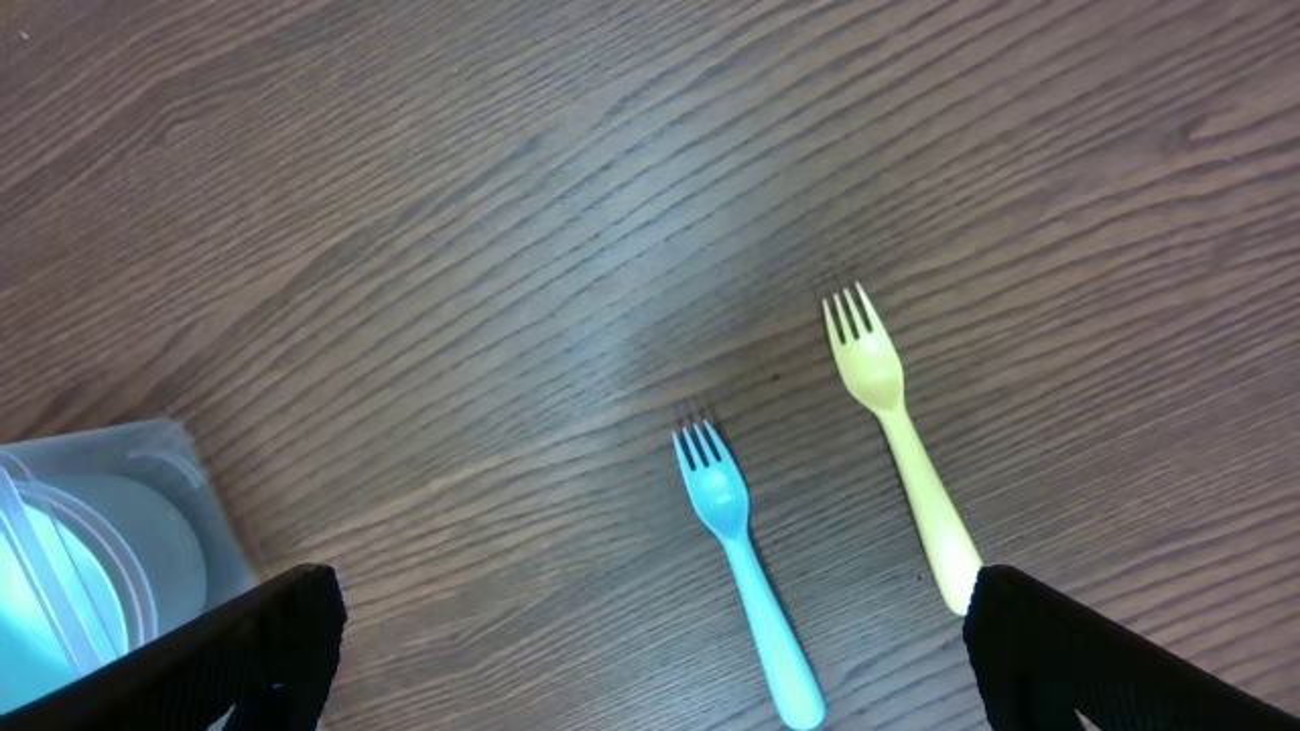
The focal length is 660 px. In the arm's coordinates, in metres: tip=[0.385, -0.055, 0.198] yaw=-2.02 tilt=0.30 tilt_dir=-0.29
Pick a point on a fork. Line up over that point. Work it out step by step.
Fork: at (711, 474)
Going straight down, the gripper lands at: (669, 380)
Offset right in the image ≈ 0.020 m
Offset up in the image ≈ -0.041 m
Image right, in the arm's axes = (cos(yaw), sin(yaw)) = (cos(-2.02), sin(-2.02)) = (-0.434, -0.901)
Image up, in the arm's axes = (-sin(yaw), cos(yaw)) = (0.901, -0.434)
Move = offset right × image right + offset up × image up = 0.020 × (-0.434, -0.901) + (-0.041) × (0.901, -0.434) = (-0.046, 0.000) m
New position = tip + move = (0.385, -0.055) + (-0.046, 0.000) = (0.339, -0.055) m
Length of the move = √((-0.046)² + 0.000²) = 0.046 m
Lined up before moving (within 0.02 m)? 0.046 ≥ 0.02, so no
